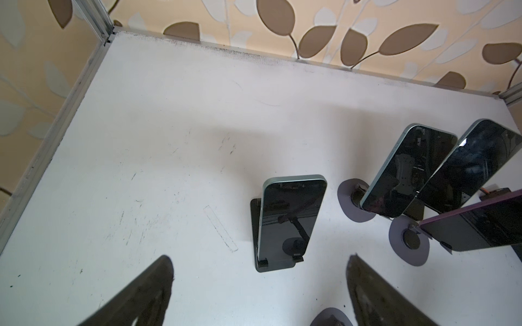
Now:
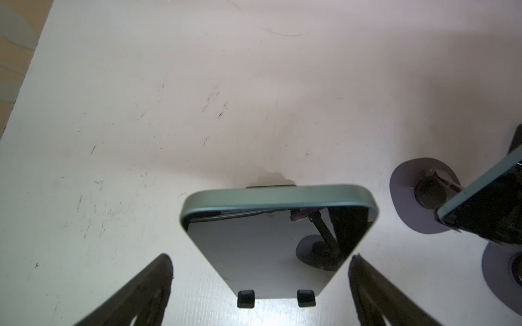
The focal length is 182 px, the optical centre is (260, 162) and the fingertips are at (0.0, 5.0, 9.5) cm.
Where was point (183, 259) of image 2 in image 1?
[209, 253]
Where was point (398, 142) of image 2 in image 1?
[339, 169]
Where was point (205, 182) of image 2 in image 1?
[223, 197]
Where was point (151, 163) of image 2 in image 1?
[182, 185]
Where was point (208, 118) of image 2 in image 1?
[223, 154]
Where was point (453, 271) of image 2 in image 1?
[376, 243]
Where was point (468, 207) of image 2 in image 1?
[371, 198]
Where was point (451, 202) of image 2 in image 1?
[364, 197]
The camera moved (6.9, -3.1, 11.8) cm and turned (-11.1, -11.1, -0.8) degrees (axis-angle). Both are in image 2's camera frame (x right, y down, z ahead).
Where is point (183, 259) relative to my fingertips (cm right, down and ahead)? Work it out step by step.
In image 1: (209, 253)
Lens distortion: small
Without the rotation = (209, 253) rotated by (11.1, 11.1, 0.8) degrees = (247, 210)
Disparity in x = 247 - 183 = 64 px
Pixels from centre = 247 - 260 = -13 px
Depth = (focal length · move right - pixels from centre · move ahead) / disparity = (182 · 6.9 - (-13) · 11.8) / 64 = (1255.8 - (-153.4)) / 64 = 1409.2 / 64 = 22.0 cm
Right of the camera ≈ -9.3 cm
Down from the camera ≈ 11.0 cm
From the fingertips = (right, down, depth) - fingertips = (-9.3, 11.0, 22.0) - (0.0, 5.0, 9.5) = (-9.3, 6.0, 12.5) cm
Would the fingertips close on that exact spot? no
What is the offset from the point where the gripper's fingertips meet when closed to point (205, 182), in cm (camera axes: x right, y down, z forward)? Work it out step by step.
In image 1: (223, 197)
Lens distortion: small
Without the rotation = (223, 197) rotated by (11.1, 11.1, 0.8) degrees = (259, 161)
Disparity in x = 259 - 205 = 54 px
Pixels from centre = 259 - 260 = -1 px
Depth = (focal length · move right - pixels from centre · move ahead) / disparity = (182 · 6.9 - (-1) · 11.8) / 54 = (1255.8 - (-11.8)) / 54 = 1267.6 / 54 = 23.5 cm
Right of the camera = (x - centre x) · depth / focal length = (205 - 260) · 23.5 / 182 = -7.1 cm
Down from the camera = (y - centre y) · depth / focal length = (182 - 162) · 23.5 / 182 = 2.6 cm
From the fingertips = (right, down, depth) - fingertips = (-7.1, 2.6, 23.5) - (0.0, 5.0, 9.5) = (-7.1, -2.4, 14.0) cm
Would the fingertips close on that exact spot? no
